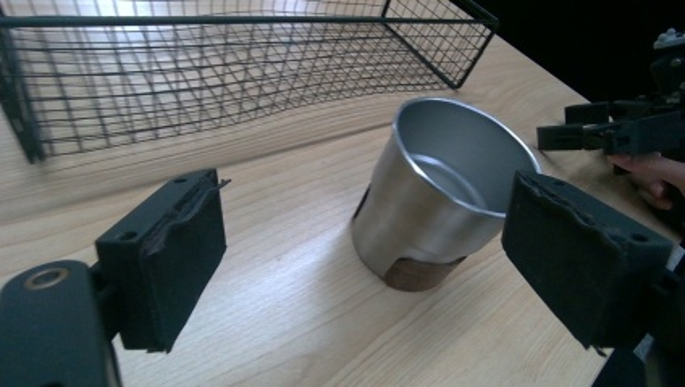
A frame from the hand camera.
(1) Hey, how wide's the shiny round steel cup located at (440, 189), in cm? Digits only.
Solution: 6.1
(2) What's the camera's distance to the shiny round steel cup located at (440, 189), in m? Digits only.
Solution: 0.140
